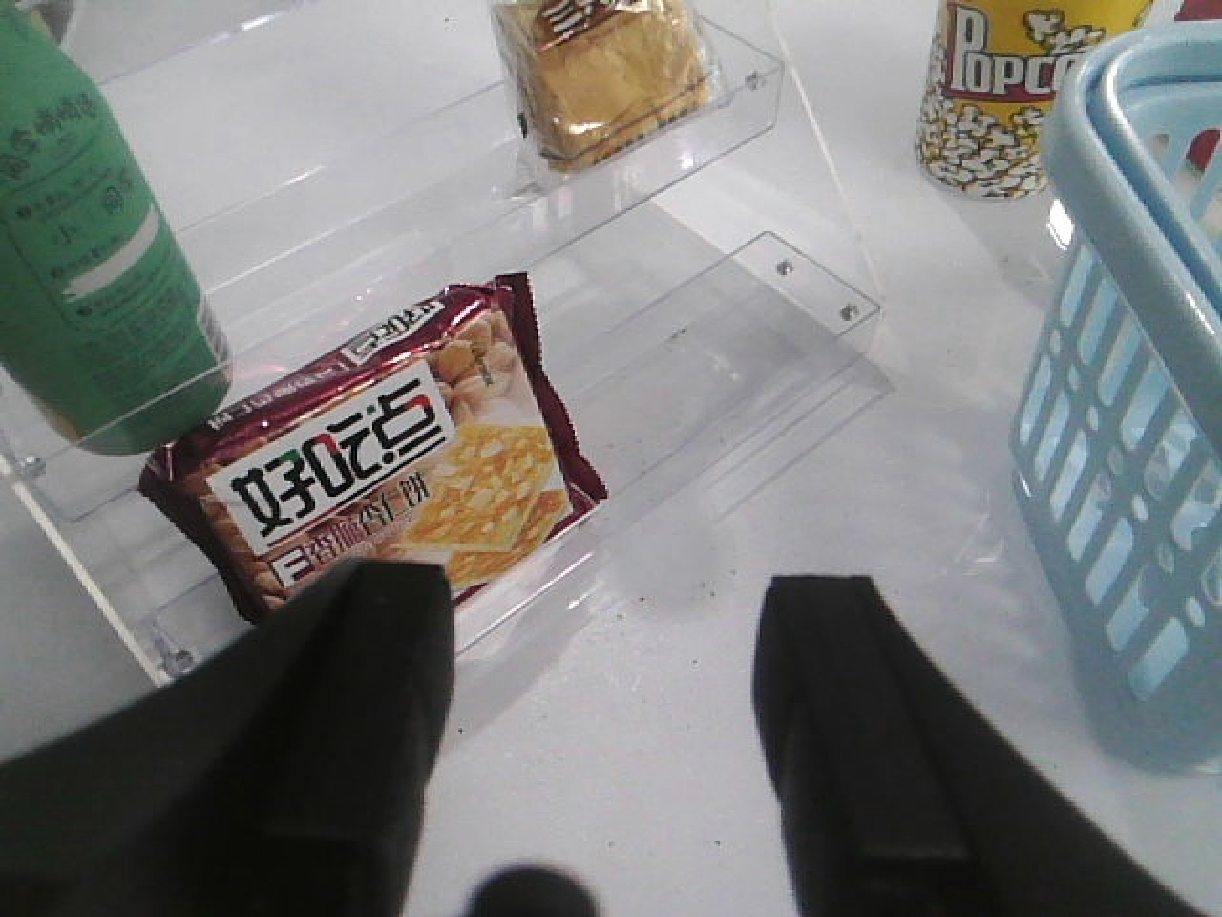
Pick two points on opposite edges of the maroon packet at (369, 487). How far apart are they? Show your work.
Actual size ≈ 13.6 cm
Edges: (220, 571), (552, 386)
Size in the image = √((552 - 220)² + (571 - 386)²) = 380 px
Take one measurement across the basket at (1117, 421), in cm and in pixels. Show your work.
Actual size ≈ 25.6 cm
Edges: (1116, 39), (1116, 749)
Size in the image = 749 - 39 = 710 px
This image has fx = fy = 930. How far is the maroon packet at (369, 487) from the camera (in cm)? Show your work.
Depth = focal length · actual size / size in the image = 930 · 13.6 / 380 = 33.3 cm
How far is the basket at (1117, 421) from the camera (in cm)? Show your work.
Depth = focal length · actual size / size in the image = 930 · 25.6 / 710 = 33.5 cm
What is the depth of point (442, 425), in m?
0.337
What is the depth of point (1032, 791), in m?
0.077
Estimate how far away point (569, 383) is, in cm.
48.0
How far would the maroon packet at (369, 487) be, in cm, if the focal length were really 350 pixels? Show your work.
Depth = focal length · actual size / size in the image = 350 · 13.6 / 380 = 12.5 cm
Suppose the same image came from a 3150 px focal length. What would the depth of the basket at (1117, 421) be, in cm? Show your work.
Depth = focal length · actual size / size in the image = 3150 · 25.6 / 710 = 113.6 cm
